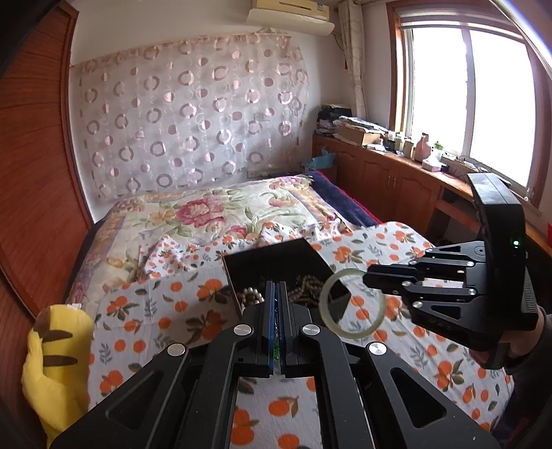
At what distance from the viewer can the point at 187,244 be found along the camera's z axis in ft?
2.759

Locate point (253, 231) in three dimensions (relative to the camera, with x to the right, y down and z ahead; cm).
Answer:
(-9.9, -1.8, 92.8)

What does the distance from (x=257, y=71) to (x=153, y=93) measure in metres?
0.976

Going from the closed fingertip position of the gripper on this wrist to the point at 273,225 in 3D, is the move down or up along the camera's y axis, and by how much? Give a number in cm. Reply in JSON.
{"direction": "up", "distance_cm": 6.9}

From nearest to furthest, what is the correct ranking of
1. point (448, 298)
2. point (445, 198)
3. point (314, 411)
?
1. point (448, 298)
2. point (314, 411)
3. point (445, 198)

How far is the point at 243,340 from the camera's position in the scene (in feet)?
0.244

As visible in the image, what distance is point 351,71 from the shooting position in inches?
61.33

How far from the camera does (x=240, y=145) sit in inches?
76.07

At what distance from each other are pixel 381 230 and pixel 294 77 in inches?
79.35

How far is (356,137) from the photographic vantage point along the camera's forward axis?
1597 mm

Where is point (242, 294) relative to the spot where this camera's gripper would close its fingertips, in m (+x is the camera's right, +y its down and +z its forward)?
(-0.047, 0.048, 0.157)

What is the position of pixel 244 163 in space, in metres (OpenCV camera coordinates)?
(-0.319, -0.726, 2.045)

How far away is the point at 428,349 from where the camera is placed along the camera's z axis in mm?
204

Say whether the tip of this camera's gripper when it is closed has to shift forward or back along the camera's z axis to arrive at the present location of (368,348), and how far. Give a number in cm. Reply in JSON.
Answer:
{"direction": "back", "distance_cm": 6.3}

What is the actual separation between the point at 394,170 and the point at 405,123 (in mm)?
743

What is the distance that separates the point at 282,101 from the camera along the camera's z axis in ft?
5.907

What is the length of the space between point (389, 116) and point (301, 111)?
90.0 centimetres

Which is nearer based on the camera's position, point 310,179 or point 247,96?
point 310,179

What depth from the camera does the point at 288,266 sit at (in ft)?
1.074

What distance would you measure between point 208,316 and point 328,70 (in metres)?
2.511

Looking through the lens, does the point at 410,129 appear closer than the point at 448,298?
No

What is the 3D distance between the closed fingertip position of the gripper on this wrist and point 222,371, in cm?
7.6

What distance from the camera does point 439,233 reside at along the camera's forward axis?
1278 millimetres

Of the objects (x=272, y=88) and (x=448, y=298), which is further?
(x=272, y=88)

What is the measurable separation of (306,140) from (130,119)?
1.804m

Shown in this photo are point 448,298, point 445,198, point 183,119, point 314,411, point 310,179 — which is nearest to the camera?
point 448,298

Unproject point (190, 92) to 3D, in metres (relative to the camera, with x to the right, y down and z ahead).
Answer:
(-0.756, -1.271, 1.462)
